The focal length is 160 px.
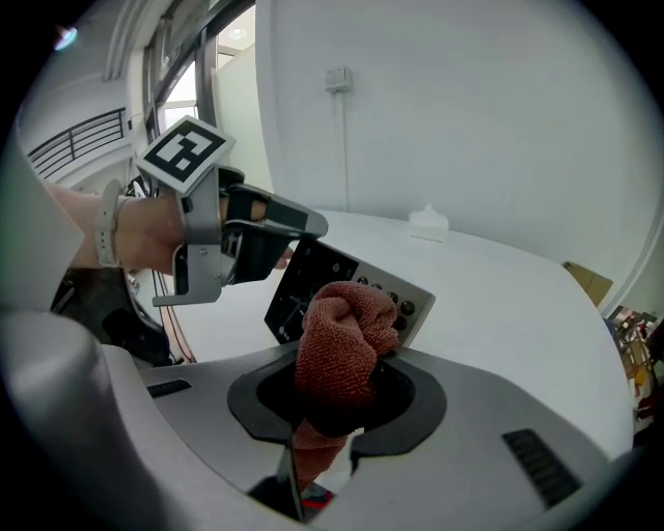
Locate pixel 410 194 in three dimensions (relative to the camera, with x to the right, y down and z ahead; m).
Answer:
(0.263, -0.252, 0.511)

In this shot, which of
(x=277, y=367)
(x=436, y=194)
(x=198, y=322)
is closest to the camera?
(x=277, y=367)

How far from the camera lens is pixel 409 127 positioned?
38.4 cm

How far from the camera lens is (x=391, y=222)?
49.9cm

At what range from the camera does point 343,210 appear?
0.652 meters

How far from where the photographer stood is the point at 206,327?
22.3 centimetres

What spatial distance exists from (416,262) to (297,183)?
61.3cm

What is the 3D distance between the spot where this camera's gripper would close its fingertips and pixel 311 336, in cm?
3.9

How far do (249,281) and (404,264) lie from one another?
28.5 cm

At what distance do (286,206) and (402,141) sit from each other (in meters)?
0.523

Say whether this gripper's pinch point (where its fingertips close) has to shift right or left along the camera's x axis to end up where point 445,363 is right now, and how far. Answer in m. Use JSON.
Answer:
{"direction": "right", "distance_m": 0.063}

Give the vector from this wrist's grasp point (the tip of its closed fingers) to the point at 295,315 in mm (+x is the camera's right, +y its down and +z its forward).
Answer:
(-39, 3, 55)

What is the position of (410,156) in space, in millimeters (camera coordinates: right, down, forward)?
(244, -362, 438)

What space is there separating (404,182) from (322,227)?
1.586 feet

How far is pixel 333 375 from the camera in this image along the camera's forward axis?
6.3 centimetres

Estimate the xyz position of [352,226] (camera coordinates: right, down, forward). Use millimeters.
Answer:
(47, -119, 490)

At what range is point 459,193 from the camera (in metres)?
0.435

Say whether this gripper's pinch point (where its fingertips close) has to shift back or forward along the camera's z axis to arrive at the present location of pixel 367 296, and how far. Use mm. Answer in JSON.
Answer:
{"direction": "back", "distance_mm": 18}

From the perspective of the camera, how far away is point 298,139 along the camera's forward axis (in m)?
0.536

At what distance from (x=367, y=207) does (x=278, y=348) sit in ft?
2.009

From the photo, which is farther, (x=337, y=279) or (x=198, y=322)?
(x=198, y=322)

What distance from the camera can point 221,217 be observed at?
109mm

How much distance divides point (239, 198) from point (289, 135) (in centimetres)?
65.0

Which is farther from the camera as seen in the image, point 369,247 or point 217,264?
point 369,247

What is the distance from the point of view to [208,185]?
0.276ft

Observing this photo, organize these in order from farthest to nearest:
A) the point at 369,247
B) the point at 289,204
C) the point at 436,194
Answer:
the point at 436,194 > the point at 369,247 > the point at 289,204
